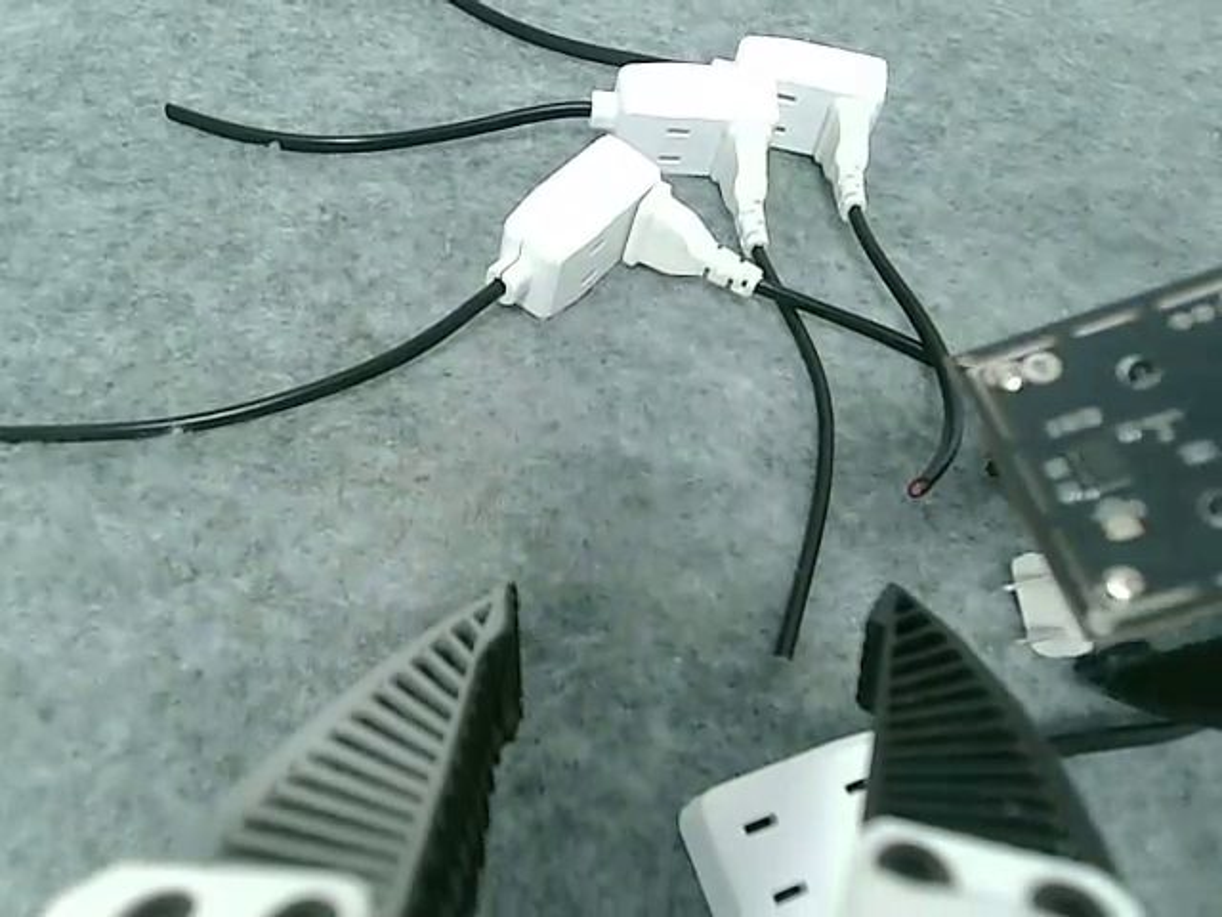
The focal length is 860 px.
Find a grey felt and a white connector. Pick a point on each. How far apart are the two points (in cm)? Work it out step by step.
Grey felt: pixel (608, 457), depth: about 21.6 cm
White connector: pixel (566, 234), depth: about 22.0 cm
Offset in the image plane: about 5.8 cm
Depth offset = 22.0 - 21.6 = 0.4 cm
Distance = sqrt(offset in the image plane^2 + depth offset^2) = sqrt(5.8^2 + 0.4^2) = 5.8 cm
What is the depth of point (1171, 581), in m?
0.142
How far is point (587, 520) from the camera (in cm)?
20.6
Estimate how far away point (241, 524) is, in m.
0.191
